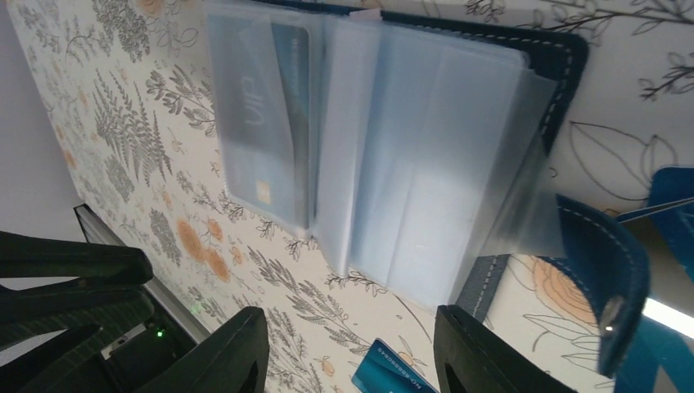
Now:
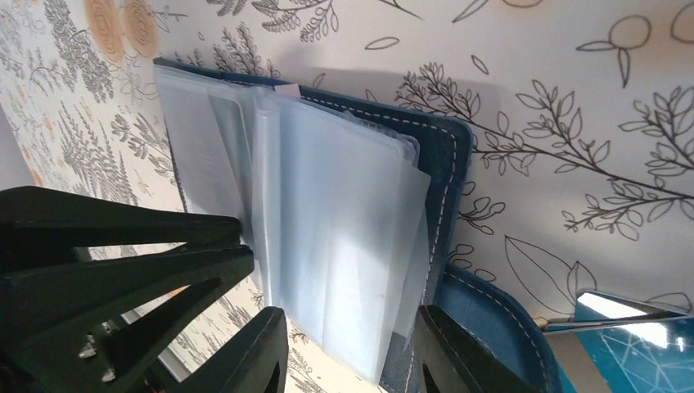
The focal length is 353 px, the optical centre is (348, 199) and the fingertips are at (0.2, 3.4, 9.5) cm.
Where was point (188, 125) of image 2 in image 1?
[236, 62]
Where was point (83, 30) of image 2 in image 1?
out of view
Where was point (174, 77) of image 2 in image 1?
[230, 5]
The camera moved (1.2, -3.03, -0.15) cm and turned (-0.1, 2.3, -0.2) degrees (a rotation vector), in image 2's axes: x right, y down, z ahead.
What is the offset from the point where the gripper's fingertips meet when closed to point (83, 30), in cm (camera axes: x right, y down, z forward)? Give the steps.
Match in image 1: out of view, so can't triangulate
Depth by eye ≈ 21.1 cm
Right of the camera ≈ -16.1 cm
Down from the camera ≈ -10.2 cm
From the fingertips = (right, down, depth) - fingertips = (-16.1, -10.2, 21.1) - (0.2, 3.4, 9.5) = (-16.3, -13.6, 11.6) cm
Between the fingers? no
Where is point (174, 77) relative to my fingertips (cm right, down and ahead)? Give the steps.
Match in image 1: (230, 5)
Lens distortion: small
Corrected for the turn = (230, 5) rotated by (0.1, -2.3, 0.2) degrees = (215, 1)
Disparity in y = 1 - 77 = -76 px
Pixels from centre = 1 - 199 = -198 px
Depth = (focal length · move down - pixels from centre · move ahead) / disparity = (353 · (-3.03) - (-198) · (-0.15)) / (-76) = (-1069.59 - 29.7) / (-76) = -1099.29 / (-76) = 14.5 cm
Right of the camera = (x - centre x) · depth / focal length = (174 - 348) · 14.5 / 353 = -7.1 cm
Down from the camera = (y - centre y) · depth / focal length = (77 - 199) · 14.5 / 353 = -5.0 cm
From the fingertips = (right, down, depth) - fingertips = (-7.1, -5.0, 14.5) - (0.2, 3.4, 9.5) = (-7.3, -8.4, 5.0) cm
Between the fingers? no
